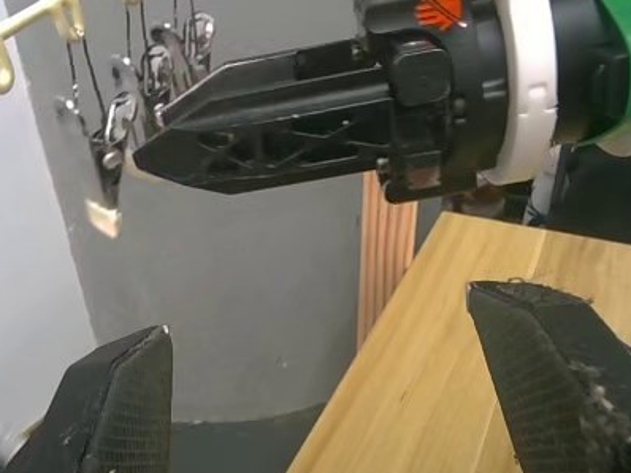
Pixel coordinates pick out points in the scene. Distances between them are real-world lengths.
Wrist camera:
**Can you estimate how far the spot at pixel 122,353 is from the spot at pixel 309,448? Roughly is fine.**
approximately 13 in

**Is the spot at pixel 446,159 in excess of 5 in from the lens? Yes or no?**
yes

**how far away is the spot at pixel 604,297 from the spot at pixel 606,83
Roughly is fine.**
approximately 17 in

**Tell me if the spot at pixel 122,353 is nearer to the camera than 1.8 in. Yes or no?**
no

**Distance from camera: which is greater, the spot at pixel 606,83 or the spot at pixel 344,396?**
the spot at pixel 344,396

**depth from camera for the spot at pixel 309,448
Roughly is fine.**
approximately 16 in

